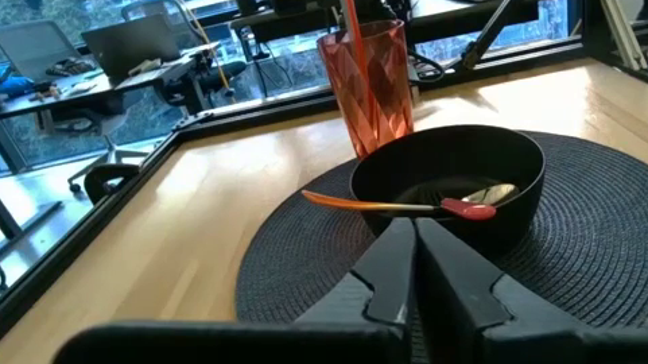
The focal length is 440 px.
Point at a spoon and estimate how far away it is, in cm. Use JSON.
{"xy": [474, 209], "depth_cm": 29.4}
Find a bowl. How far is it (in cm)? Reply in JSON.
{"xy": [439, 163], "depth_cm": 44.1}
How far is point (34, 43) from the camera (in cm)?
279.6
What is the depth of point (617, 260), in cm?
30.4
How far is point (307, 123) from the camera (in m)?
0.71
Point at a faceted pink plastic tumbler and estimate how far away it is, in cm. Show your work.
Location: (373, 99)
Endpoints: (337, 99), (407, 74)
Size in pixels = √((407 - 337)² + (99 - 74)²) = 74 px
Actual size ≈ 7.6 cm
Distance = focal length × actual size / size in pixels = 440 × 7.6 / 74 = 45.2 cm
